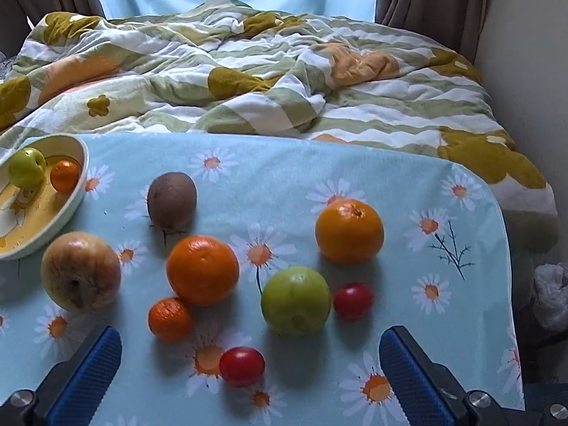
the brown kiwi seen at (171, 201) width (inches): 1.9
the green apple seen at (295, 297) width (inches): 2.0
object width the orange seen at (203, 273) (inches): 2.2
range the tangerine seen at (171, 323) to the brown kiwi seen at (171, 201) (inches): 4.6
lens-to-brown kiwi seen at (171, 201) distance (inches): 11.8
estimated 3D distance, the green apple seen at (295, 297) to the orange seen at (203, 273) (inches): 2.8
